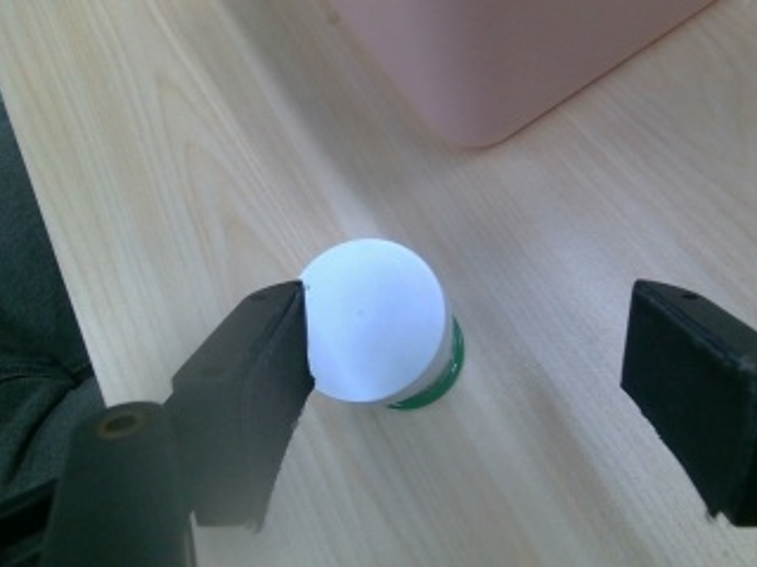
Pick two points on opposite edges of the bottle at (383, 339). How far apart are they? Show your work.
Real size ≈ 4.0 cm
Edges: (376, 240), (388, 405)
Size in pixels = √((388 - 376)² + (405 - 240)²) = 165 px
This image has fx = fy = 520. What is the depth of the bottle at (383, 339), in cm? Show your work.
Distance from the camera = focal length × real size / size in pixels = 520 × 4.0 / 165 = 12.6 cm
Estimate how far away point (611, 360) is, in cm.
16.4
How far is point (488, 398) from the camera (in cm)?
16.7
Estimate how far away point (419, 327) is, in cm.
12.0
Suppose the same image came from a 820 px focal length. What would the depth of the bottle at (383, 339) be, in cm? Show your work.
Distance from the camera = focal length × real size / size in pixels = 820 × 4.0 / 165 = 19.9 cm
